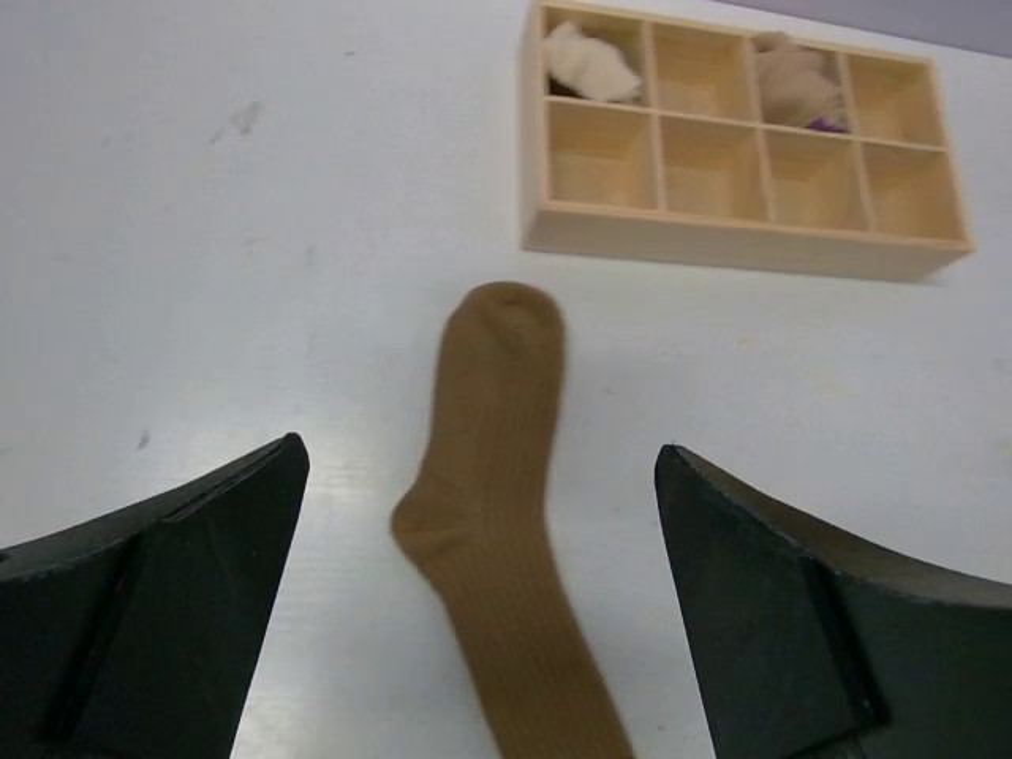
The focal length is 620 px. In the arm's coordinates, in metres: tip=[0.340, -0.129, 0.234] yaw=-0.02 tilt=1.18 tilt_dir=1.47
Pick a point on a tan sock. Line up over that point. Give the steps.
Tan sock: pixel (468, 522)
Spot straight below the gripper: (417, 521)
Error right in the image ≈ 0.029 m
Error up in the image ≈ 0.001 m
Image right, in the arm's axes = (cos(yaw), sin(yaw)) = (cos(-0.02), sin(-0.02)) = (1.000, -0.020)
Image up, in the arm's axes = (-sin(yaw), cos(yaw)) = (0.020, 1.000)
Move = error right × image right + error up × image up = 0.029 × (1.000, -0.020) + 0.001 × (0.020, 1.000) = (0.029, 0.000) m
Goal = tip + move = (0.340, -0.129) + (0.029, 0.000) = (0.369, -0.129) m
Length of the move = √(0.029² + 0.000²) = 0.029 m
Lined up before moving (within 0.02 m)? 0.029 ≥ 0.02, so no
